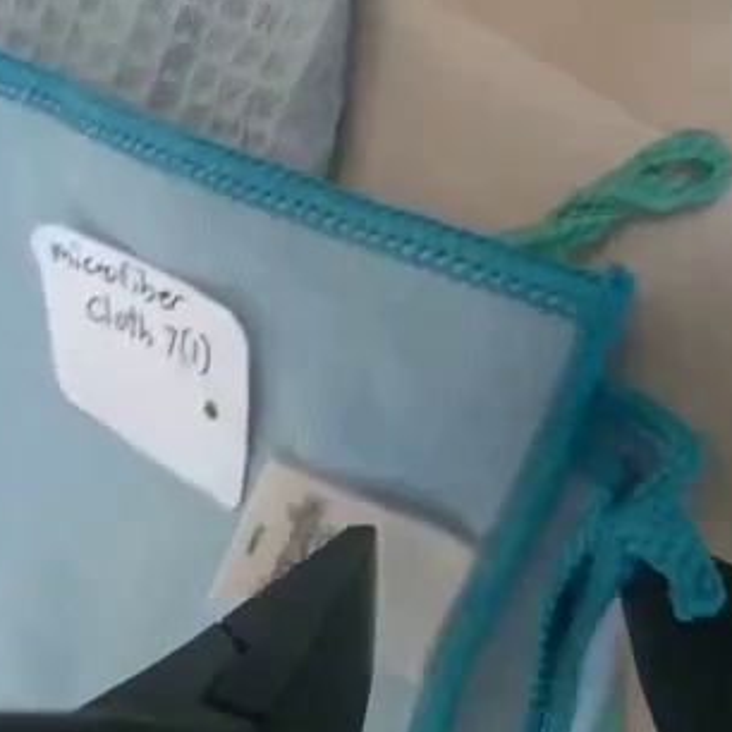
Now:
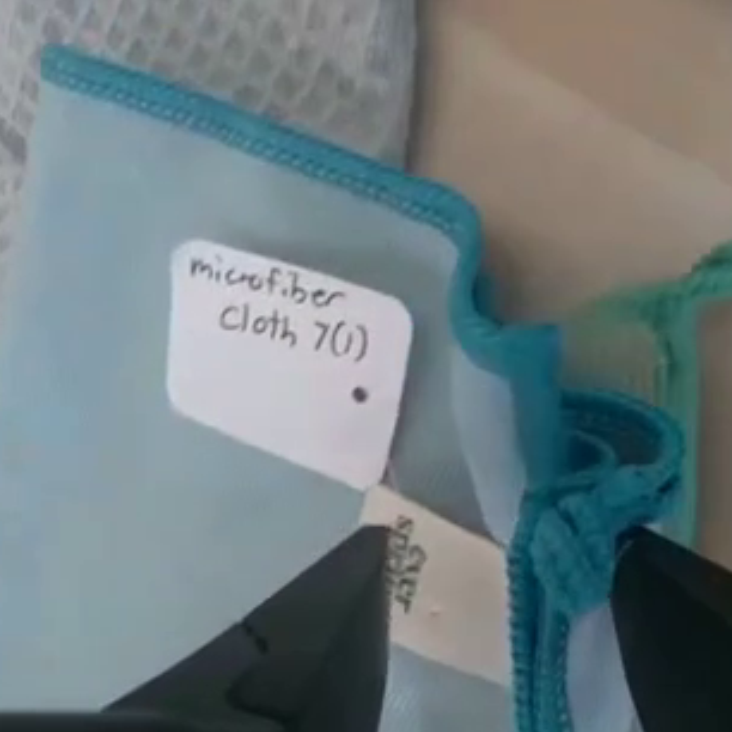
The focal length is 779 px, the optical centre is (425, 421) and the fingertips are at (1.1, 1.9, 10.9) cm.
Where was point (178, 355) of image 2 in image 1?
[58, 341]
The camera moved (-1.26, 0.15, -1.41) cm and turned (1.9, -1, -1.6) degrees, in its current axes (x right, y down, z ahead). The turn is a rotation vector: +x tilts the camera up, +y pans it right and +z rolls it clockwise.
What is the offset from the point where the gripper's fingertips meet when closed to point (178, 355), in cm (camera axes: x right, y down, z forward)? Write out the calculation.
In image 1: (58, 341)
Lens distortion: small
With the camera's turn undone = (58, 341) rotated by (-1.9, 1, 1.6) degrees = (78, 358)
Shift in x = 78 − 178 = -100 px
Pixels from centre = 78 − 425 = -347 px
Depth = (focal length × move right − pixels from centre × move ahead) / shift = (779 × (-1.26) − (-347) × (-1.41)) / (-100) = (-981.54 − 489.27) / (-100) = -1470.81 / (-100) = 14.7 cm
Right of the camera = (x − centre x) × depth / focal length = (178 − 425) × 14.7 / 779 = -4.7 cm
Down from the camera = (y − centre y) × depth / focal length = (355 − 421) × 14.7 / 779 = -1.2 cm
Offset = (right, down, depth) − fingertips = (-4.7, -1.2, 14.7) − (1.1, 1.9, 10.9) = (-5.8, -3.1, 3.8) cm
Would closing now pinch that exact spot? no
